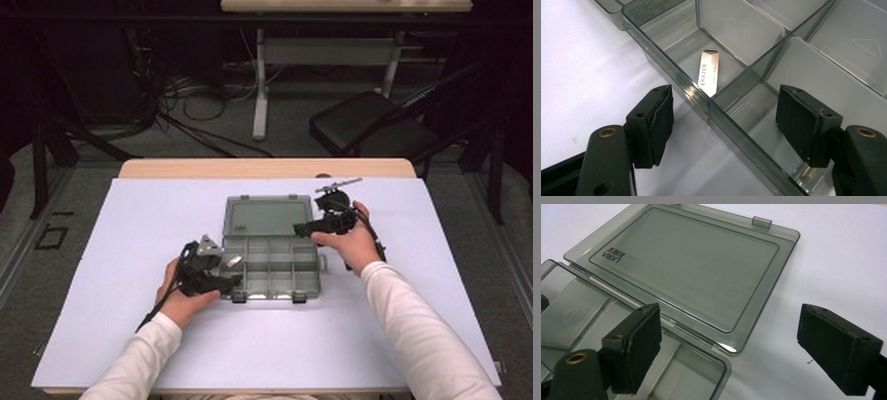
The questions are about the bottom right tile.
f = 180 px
Operator: Could you check if the surface at (x=846, y=296) is closer to the camera than 19 cm?
Robot: yes
Operator: The surface at (x=761, y=361) and the surface at (x=710, y=306): which is further from the camera?
Robot: The surface at (x=710, y=306) is the more distant one.
Operator: What distance separates the surface at (x=687, y=263) from the camera?
Robot: That's 18.8 cm.
